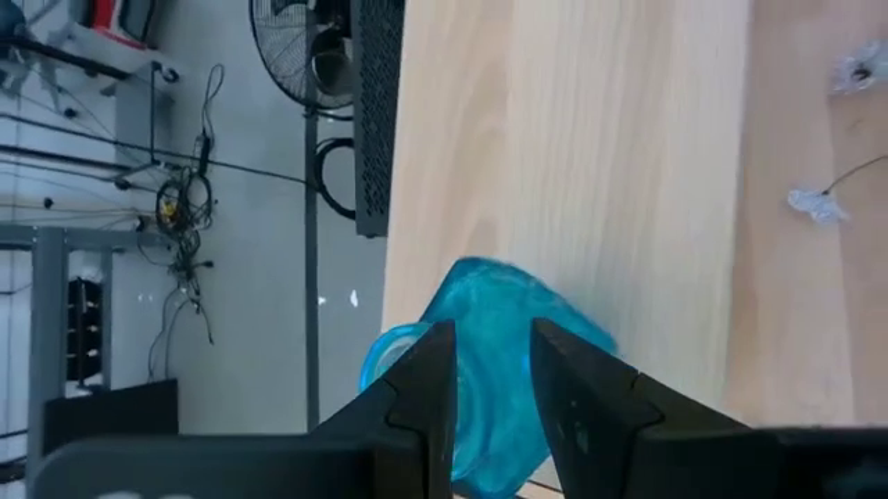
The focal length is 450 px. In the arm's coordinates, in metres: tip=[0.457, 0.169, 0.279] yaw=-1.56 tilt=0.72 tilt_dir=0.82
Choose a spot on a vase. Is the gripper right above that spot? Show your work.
Vase: pixel (477, 277)
Where the gripper would land: (614, 319)
Error right in the picture: about -0.028 m
Error up in the picture: about 0.017 m
Picture right, in the arm's axes = (cos(yaw), sin(yaw)) = (cos(-1.56), sin(-1.56)) = (0.011, -1.000)
Picture up, in the arm's axes = (-sin(yaw), cos(yaw)) = (1.000, 0.011)
Move = error right * picture right + error up * picture up = -0.028 * (0.011, -1.000) + 0.017 * (1.000, 0.011) = (0.017, 0.028) m
Goal = tip + move = (0.457, 0.169) + (0.017, 0.028) = (0.474, 0.197) m
Distance to move = sqrt(0.017^2 + 0.028^2) = 0.033 m
Lined up (within 0.02 m)? 0.033 >= 0.02, so no
